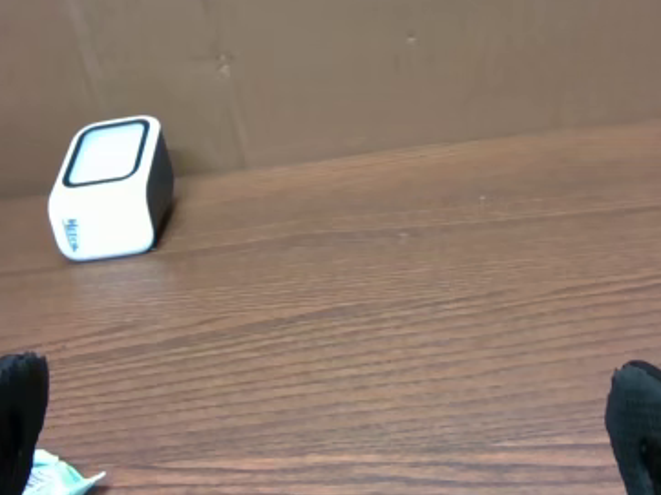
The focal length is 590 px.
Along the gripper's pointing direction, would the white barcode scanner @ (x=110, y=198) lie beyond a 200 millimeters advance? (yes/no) Yes
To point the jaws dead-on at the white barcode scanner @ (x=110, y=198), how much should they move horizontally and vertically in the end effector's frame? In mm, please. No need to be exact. 187 millimeters left, 159 millimeters down
